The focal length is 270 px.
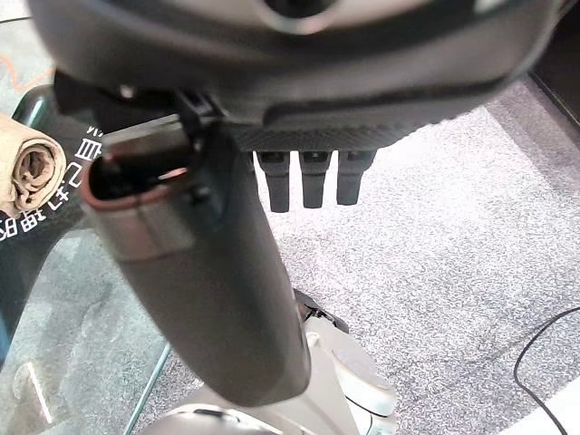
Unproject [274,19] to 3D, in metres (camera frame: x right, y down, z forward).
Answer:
(-0.002, -0.031, 0.041)

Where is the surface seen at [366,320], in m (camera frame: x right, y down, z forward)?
(0.165, 0.201, 0.576)

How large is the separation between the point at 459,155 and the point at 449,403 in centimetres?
53.9

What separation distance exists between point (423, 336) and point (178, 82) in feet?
2.117

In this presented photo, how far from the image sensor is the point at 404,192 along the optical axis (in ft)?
2.073

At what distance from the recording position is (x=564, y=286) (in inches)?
21.89

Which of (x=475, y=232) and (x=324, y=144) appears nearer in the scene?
(x=324, y=144)

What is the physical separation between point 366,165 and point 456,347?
0.599 m

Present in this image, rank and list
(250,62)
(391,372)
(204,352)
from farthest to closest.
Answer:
(391,372), (204,352), (250,62)

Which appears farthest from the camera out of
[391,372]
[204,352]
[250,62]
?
[391,372]

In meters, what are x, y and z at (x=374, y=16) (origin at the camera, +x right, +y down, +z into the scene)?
(0.012, -0.030, 0.040)

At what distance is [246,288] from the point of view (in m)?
0.065

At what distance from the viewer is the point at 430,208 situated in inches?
24.35

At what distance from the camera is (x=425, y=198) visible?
0.625 m

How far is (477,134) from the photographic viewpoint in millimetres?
658

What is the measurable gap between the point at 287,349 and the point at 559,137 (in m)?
0.887

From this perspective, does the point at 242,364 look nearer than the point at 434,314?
Yes

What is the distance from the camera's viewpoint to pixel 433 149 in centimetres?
65.6

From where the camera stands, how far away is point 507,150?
0.641m

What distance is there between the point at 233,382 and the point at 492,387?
0.676 m

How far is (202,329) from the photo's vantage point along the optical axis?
0.066 m

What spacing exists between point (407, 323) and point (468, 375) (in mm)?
149
